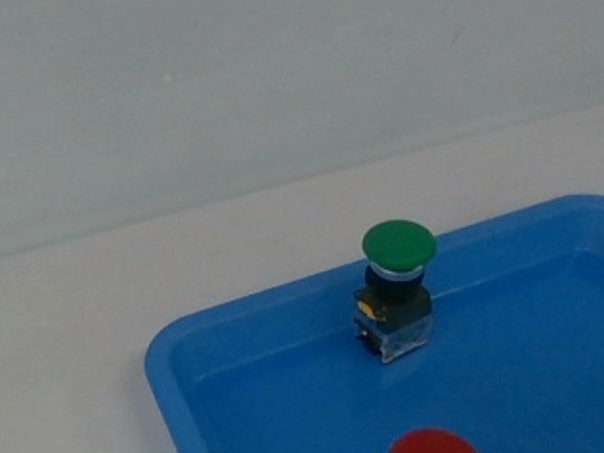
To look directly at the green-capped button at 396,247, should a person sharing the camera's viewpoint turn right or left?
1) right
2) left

1

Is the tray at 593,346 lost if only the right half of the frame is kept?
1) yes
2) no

2

